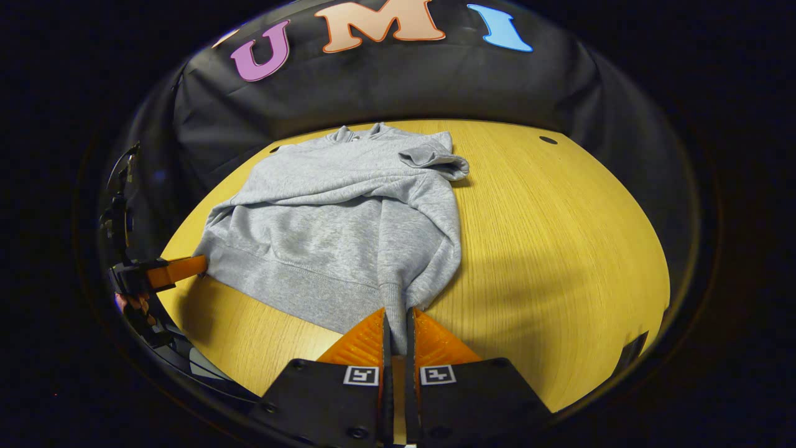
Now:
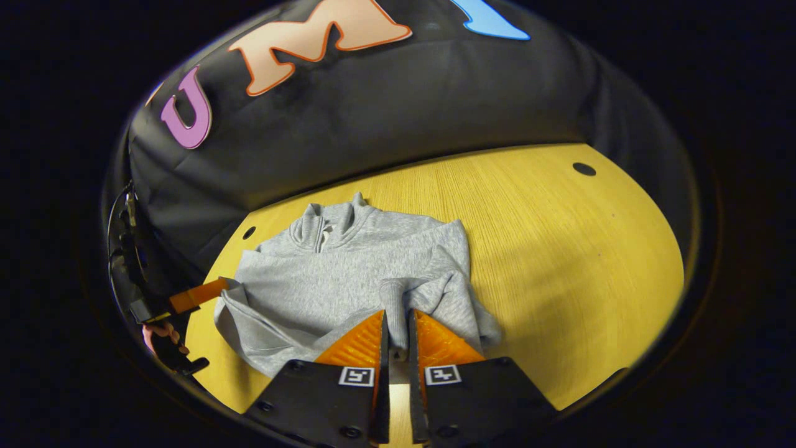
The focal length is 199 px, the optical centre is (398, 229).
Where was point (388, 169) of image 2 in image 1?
[404, 120]
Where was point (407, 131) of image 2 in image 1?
[423, 96]
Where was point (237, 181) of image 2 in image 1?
[281, 110]
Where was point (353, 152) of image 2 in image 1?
[382, 103]
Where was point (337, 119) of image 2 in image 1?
[378, 80]
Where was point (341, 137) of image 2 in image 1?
[377, 91]
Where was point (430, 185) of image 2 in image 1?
[431, 128]
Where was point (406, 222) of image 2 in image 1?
[412, 135]
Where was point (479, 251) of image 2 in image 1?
[455, 150]
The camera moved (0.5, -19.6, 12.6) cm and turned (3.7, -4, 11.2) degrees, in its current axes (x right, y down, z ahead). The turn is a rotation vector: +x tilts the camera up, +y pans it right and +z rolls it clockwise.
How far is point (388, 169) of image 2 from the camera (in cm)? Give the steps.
In image 1: (404, 120)
Lens distortion: too large to triangulate
Depth ≈ 43.3 cm
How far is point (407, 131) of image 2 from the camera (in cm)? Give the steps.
In image 1: (423, 96)
Lens distortion: too large to triangulate
Depth ≈ 36.2 cm
